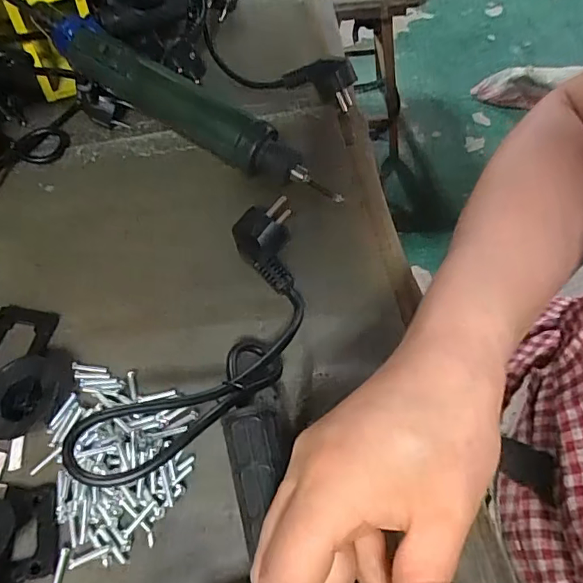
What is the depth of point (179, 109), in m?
0.372
